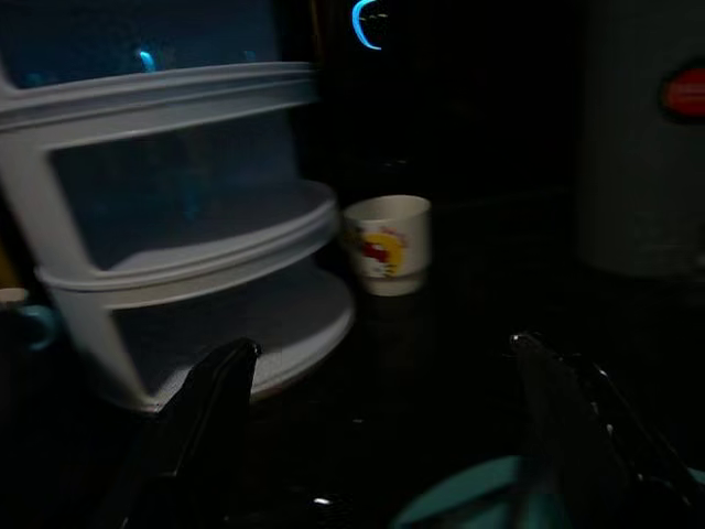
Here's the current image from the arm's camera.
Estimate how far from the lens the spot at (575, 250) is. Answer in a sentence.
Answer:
The depth is 45.8cm.
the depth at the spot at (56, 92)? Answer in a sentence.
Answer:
The camera is 23.9cm from the spot at (56, 92).
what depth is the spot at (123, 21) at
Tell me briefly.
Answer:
35.5cm.
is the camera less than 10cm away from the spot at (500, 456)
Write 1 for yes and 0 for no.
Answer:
0
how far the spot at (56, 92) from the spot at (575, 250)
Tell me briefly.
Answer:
Somewhere around 45.1cm.
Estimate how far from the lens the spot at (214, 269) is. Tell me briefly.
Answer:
Approximately 28.6cm.
